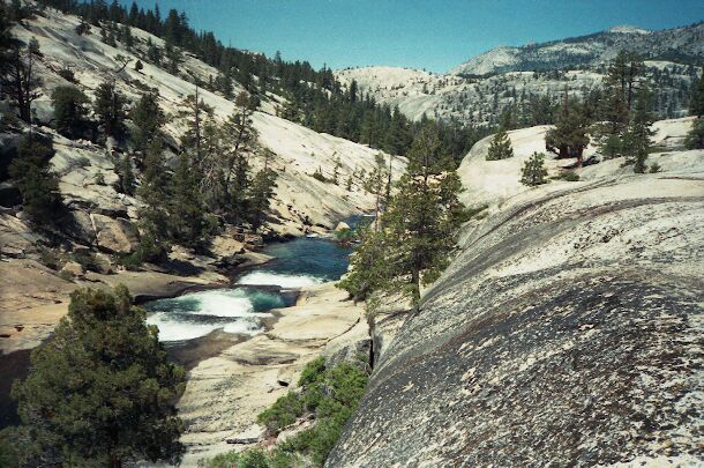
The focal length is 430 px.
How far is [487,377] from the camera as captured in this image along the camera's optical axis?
9.58 meters

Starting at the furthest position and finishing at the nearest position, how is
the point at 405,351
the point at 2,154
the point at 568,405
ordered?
1. the point at 2,154
2. the point at 405,351
3. the point at 568,405

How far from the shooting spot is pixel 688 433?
5.29 m

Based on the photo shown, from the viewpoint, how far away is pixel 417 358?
13.7 metres

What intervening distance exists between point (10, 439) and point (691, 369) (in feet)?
78.6

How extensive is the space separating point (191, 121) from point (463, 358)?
78.0 m

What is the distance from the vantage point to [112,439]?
59.4ft

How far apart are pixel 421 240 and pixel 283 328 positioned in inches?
716

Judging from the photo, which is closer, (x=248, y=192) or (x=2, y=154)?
(x=2, y=154)

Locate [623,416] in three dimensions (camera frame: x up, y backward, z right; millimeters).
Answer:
(-2618, -6105, 3902)

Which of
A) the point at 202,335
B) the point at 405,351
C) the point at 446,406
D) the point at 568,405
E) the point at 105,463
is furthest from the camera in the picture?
the point at 202,335

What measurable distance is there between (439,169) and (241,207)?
49993mm

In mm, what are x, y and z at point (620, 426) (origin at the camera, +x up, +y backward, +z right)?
(-2700, -5957, 3759)

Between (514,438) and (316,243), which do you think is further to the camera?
(316,243)

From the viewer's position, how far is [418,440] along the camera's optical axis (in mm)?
9375

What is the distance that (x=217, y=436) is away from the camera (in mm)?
23766

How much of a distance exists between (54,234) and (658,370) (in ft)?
179

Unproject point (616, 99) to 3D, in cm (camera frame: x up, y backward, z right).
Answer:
(2035, -6462, 4025)

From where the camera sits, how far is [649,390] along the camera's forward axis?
627 centimetres

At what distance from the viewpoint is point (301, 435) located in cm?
2059

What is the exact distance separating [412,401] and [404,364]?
309cm

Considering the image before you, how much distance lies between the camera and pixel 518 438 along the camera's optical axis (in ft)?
23.6

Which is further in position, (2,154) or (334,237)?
(334,237)
